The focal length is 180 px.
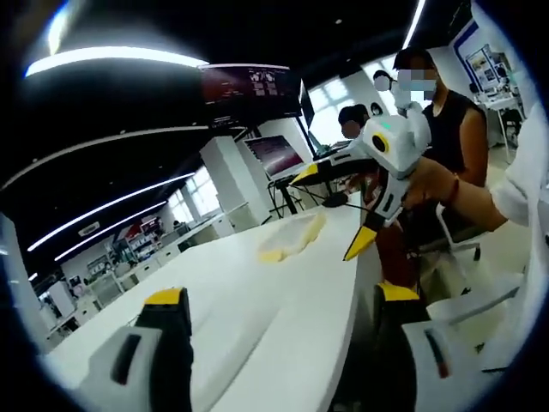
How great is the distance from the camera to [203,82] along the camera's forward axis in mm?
615

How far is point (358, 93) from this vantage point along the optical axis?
11.509 feet

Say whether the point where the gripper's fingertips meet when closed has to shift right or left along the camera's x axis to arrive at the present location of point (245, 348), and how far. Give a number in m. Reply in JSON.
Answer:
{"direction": "left", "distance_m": 0.038}

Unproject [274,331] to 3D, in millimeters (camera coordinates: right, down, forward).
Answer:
(-6, 152, 179)

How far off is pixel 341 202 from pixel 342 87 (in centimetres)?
444.8

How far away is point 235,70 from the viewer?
69.0cm

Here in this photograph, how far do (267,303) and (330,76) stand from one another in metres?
4.910

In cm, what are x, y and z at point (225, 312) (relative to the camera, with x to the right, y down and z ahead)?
(-9.3, 18.2, 26.1)

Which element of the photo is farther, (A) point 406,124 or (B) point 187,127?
(B) point 187,127

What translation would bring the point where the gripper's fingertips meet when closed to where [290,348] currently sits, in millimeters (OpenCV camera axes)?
(14, 97, 21)

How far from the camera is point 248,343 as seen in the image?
17.1cm

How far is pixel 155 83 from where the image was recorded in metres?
1.577

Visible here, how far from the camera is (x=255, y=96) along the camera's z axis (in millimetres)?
789

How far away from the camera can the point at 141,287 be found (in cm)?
64.7

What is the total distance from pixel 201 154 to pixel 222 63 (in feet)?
13.909

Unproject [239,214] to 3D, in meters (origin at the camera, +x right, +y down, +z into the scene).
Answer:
(-0.951, 0.207, 4.273)

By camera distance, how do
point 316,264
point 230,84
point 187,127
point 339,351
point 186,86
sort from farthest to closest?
1. point 187,127
2. point 186,86
3. point 230,84
4. point 316,264
5. point 339,351

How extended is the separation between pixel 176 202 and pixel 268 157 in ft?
19.006

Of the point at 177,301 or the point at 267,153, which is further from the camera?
the point at 267,153

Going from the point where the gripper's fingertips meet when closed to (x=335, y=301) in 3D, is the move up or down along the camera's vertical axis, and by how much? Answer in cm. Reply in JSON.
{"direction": "down", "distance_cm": 6.3}

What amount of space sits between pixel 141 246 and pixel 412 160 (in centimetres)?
621.4

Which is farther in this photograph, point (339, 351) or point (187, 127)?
point (187, 127)

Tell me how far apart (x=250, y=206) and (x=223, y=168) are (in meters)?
1.155

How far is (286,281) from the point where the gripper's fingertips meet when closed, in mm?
177

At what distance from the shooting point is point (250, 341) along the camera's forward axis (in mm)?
175

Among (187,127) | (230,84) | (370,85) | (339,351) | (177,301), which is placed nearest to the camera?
(177,301)

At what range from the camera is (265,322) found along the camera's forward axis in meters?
0.203
